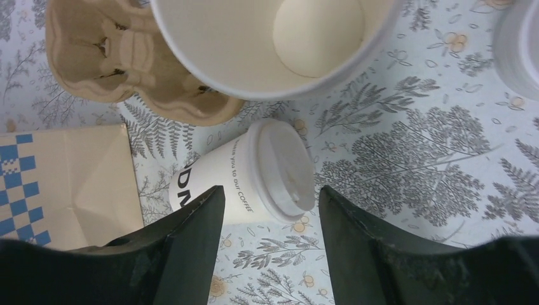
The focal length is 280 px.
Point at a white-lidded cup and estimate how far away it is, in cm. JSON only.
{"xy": [260, 166], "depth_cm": 19.6}
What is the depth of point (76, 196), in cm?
27.4
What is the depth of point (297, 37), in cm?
18.8
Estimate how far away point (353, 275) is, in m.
0.087
